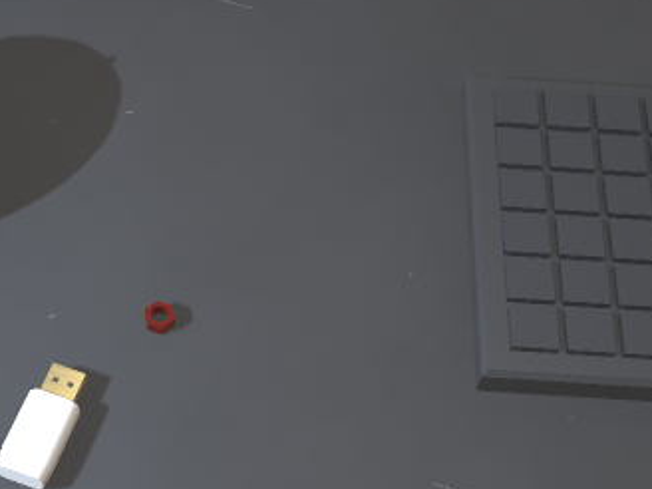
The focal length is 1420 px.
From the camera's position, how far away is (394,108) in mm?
553

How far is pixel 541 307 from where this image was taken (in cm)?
49.4

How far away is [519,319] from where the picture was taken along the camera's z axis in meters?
0.486

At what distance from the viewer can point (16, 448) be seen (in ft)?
1.472

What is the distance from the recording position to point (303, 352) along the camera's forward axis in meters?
0.490

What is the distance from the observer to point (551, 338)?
1.586 feet

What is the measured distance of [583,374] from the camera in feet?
1.577
